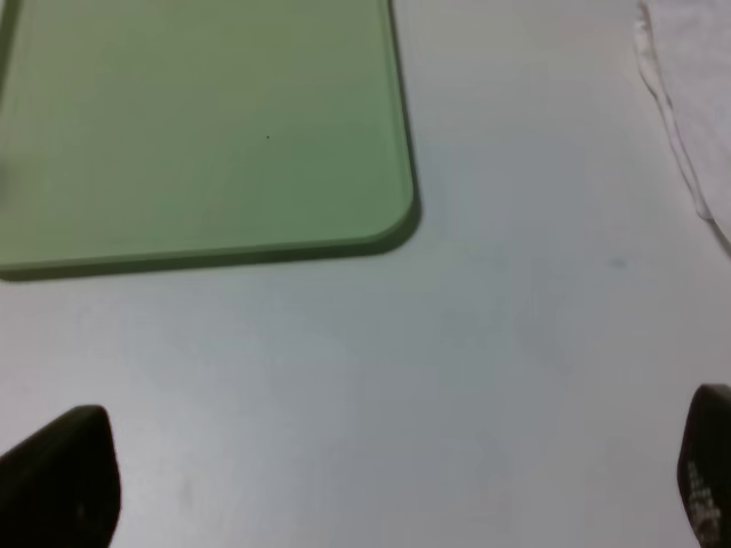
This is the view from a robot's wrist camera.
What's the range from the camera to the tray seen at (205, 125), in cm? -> 43.2 cm
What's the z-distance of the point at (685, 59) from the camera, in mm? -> 440 mm
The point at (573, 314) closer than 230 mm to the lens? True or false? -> false
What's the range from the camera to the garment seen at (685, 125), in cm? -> 42.4 cm
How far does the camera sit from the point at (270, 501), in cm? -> 33.4 cm
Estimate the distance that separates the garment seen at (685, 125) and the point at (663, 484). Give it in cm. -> 37.6 cm
